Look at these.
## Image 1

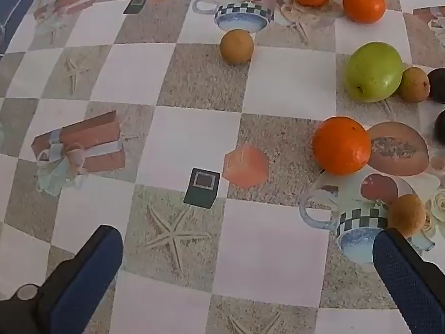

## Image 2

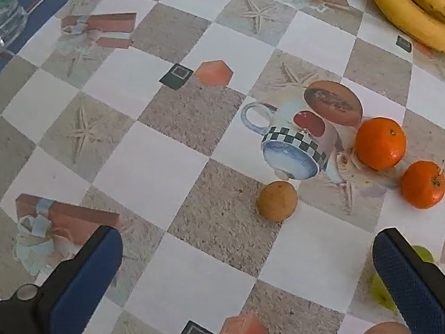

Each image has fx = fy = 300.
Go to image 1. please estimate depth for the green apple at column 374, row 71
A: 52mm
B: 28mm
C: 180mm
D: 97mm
C
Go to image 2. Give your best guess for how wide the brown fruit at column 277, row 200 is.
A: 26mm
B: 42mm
A
